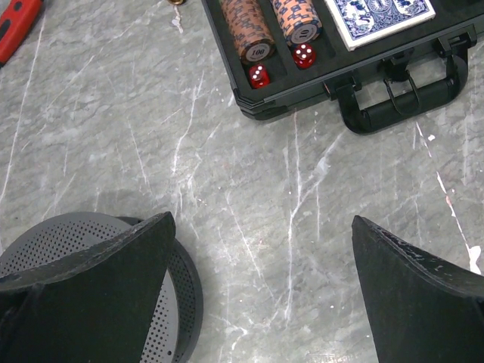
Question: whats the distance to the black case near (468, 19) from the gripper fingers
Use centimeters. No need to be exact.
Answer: 31

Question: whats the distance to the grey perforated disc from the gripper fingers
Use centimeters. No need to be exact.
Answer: 25

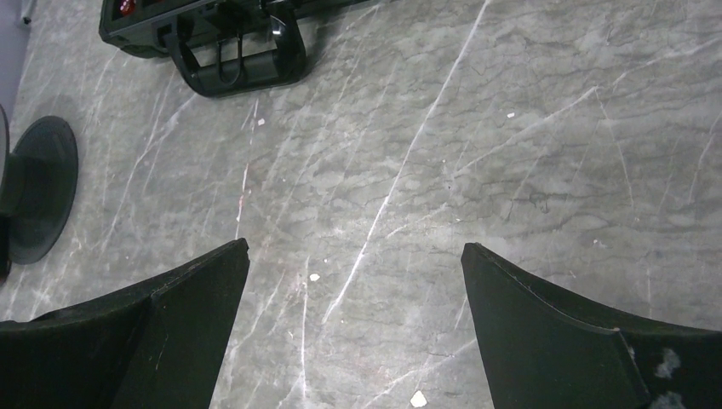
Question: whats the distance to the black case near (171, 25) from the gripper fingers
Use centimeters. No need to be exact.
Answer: 29

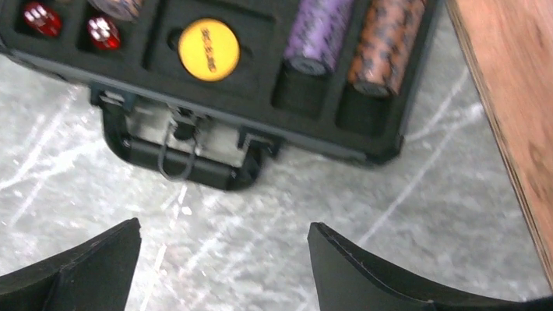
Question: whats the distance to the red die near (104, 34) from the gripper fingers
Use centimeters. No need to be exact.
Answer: 20

